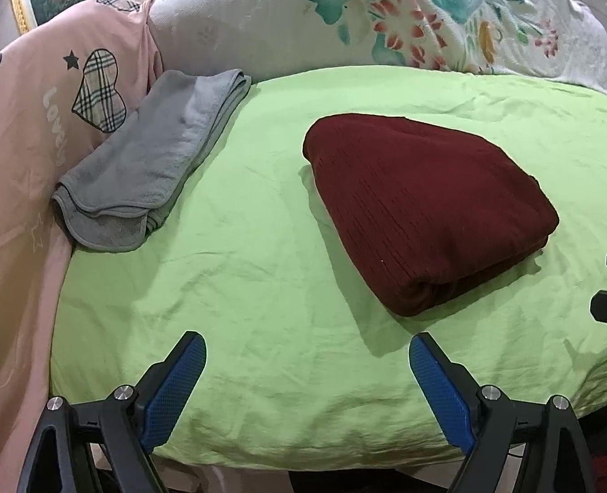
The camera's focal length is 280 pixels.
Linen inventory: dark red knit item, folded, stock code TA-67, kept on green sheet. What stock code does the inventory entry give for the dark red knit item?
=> Stock code TA-67
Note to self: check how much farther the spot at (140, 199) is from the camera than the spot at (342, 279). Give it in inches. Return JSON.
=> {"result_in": 3.4}
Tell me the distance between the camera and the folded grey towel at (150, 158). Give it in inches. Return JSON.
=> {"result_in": 16.5}
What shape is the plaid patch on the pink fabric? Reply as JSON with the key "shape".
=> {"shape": "heart"}
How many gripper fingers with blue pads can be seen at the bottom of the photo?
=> Two gripper fingers with blue pads can be seen.
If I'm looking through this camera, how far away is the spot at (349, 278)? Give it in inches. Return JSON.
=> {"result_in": 10.2}
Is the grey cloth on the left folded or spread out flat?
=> The grey cloth is folded.
